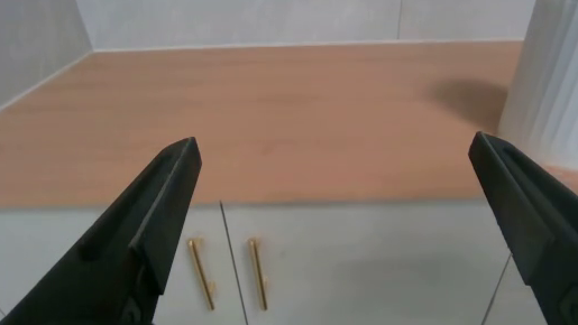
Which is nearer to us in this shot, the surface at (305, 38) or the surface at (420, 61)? surface at (420, 61)
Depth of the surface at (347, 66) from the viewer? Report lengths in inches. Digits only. 30.9
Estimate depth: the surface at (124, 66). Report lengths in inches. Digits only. 33.4
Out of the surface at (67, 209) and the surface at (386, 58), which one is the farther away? surface at (386, 58)
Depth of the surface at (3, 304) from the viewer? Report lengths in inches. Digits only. 24.1
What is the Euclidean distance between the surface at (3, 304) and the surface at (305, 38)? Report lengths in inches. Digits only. 32.1
